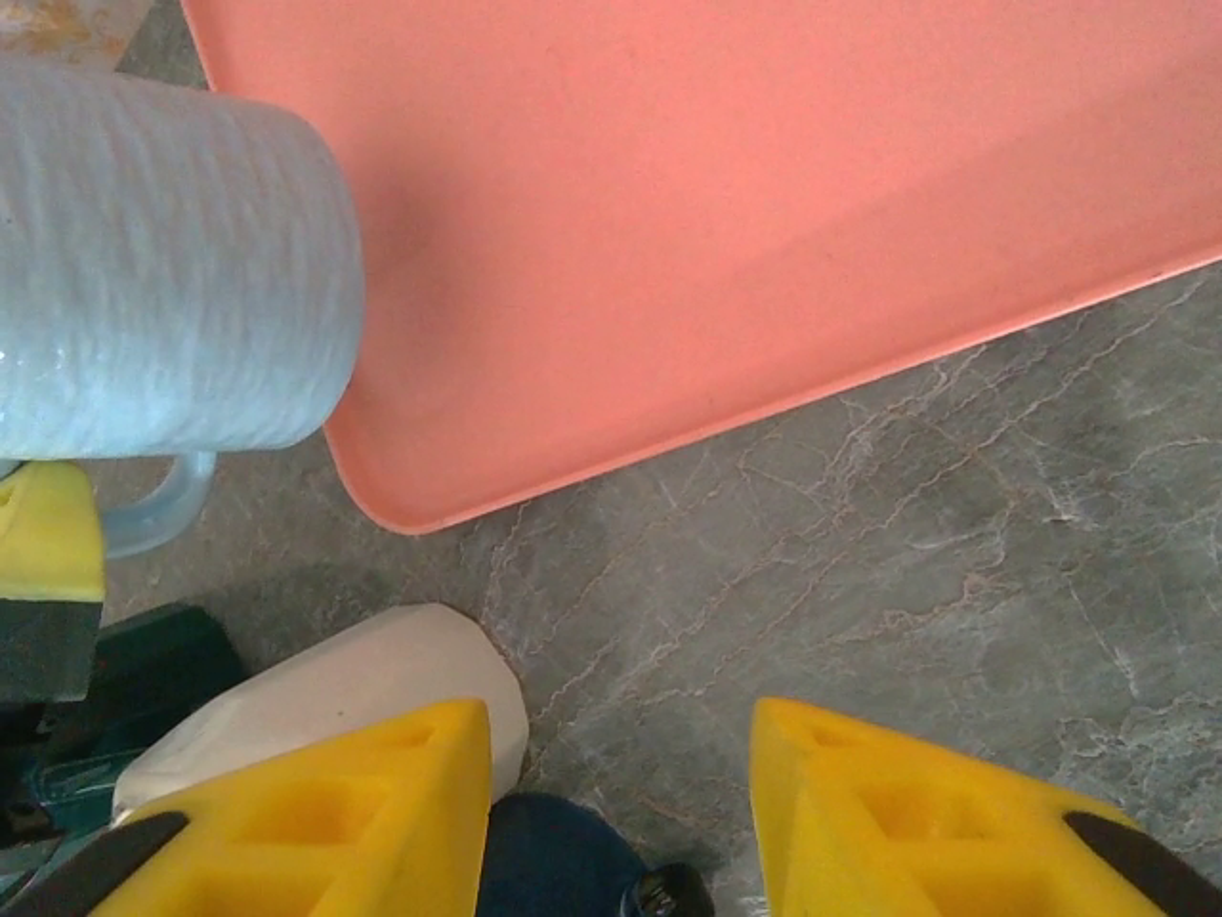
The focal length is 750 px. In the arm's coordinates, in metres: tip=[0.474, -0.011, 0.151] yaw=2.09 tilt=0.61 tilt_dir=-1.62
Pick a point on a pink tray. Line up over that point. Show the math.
Pink tray: at (659, 224)
Going straight down, the gripper lands at: (861, 522)
Offset right in the image ≈ -0.059 m
Offset up in the image ≈ 0.082 m
Image right, in the arm's axes = (cos(yaw), sin(yaw)) = (cos(2.09), sin(2.09)) = (-0.496, 0.868)
Image up, in the arm's axes = (-sin(yaw), cos(yaw)) = (-0.868, -0.496)
Move = offset right × image right + offset up × image up = -0.059 × (-0.496, 0.868) + 0.082 × (-0.868, -0.496) = (-0.042, -0.092) m
New position = tip + move = (0.474, -0.011) + (-0.042, -0.092) = (0.432, -0.103) m
Distance to move = √((-0.042)² + (-0.092)²) = 0.101 m
Already lined up (within 0.02 m)? 0.101 ≥ 0.02, so no
